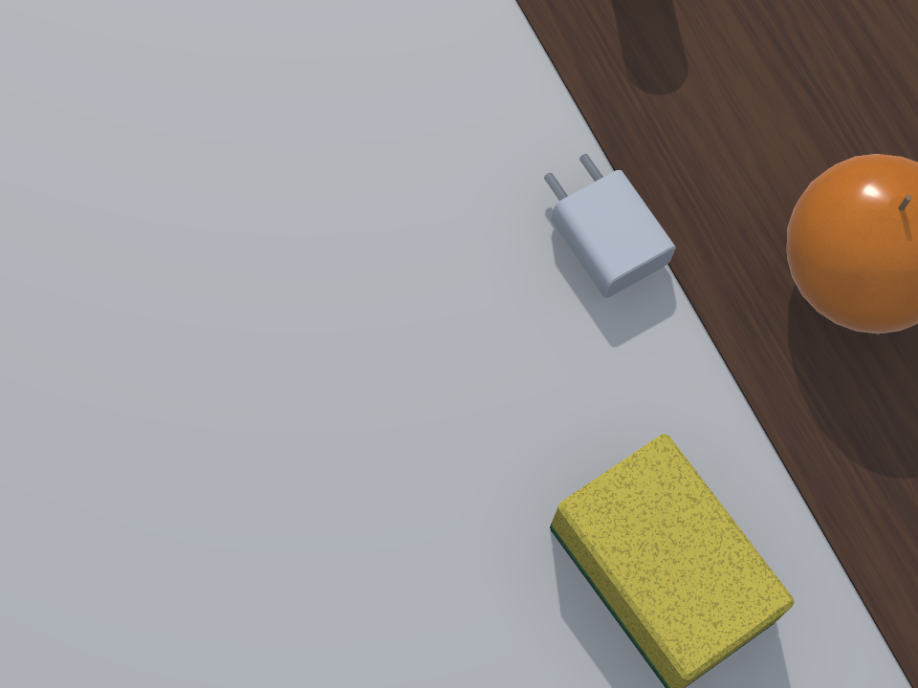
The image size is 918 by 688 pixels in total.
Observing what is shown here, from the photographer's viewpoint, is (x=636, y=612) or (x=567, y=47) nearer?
(x=636, y=612)

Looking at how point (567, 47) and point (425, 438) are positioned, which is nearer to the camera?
point (425, 438)

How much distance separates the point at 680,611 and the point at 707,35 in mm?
287

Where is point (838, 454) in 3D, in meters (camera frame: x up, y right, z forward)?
(-0.048, 0.164, 0.774)

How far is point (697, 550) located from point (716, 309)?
0.411 feet

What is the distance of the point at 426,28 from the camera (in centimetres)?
84.0

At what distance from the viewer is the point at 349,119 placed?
0.82m

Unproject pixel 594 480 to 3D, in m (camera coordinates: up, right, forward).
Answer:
(-0.056, 0.055, 0.730)

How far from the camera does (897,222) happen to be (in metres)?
0.74

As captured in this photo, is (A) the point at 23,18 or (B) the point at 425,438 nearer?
(B) the point at 425,438

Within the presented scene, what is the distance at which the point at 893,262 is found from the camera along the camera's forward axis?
73.6 cm

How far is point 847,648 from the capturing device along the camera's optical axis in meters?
0.74

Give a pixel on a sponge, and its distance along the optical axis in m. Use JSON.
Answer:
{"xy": [669, 563], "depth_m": 0.718}

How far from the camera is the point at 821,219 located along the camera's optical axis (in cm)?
74.8

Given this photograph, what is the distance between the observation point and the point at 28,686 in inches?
28.31

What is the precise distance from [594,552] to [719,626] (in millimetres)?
57

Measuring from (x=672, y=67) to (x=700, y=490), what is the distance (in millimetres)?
219

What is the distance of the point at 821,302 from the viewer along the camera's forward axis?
0.76 metres
